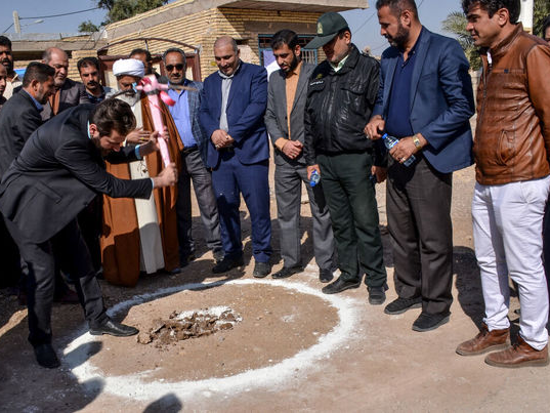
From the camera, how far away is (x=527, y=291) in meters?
3.34

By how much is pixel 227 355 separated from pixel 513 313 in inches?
88.6

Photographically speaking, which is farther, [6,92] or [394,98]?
[6,92]

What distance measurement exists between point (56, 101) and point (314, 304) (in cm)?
332

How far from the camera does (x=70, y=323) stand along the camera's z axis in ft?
15.8

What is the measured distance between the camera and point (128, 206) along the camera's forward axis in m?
5.59

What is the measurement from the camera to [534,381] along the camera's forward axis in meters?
3.28

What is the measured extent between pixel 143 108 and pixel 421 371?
375 cm

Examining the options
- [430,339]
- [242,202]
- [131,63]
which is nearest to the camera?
[430,339]

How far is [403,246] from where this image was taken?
4.48 m

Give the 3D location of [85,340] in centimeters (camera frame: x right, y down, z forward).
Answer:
(-150, 106, 444)

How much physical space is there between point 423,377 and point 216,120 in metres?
3.38

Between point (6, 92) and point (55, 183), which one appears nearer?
point (55, 183)

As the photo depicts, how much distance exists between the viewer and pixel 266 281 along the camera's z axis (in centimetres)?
553

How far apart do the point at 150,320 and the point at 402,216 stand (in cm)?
228

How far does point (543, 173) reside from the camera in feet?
10.6

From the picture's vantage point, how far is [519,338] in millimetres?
3503

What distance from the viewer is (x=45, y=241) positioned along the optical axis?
400 cm

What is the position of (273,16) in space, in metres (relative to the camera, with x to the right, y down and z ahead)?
(-0.03, -6.20, 18.23)

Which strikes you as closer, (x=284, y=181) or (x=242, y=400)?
(x=242, y=400)

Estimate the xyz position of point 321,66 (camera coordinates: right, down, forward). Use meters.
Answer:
(0.41, -1.24, 4.92)

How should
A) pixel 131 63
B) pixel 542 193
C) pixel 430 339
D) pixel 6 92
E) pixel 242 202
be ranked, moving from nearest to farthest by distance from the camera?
pixel 542 193 < pixel 430 339 < pixel 131 63 < pixel 6 92 < pixel 242 202

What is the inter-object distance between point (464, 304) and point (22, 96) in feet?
13.3
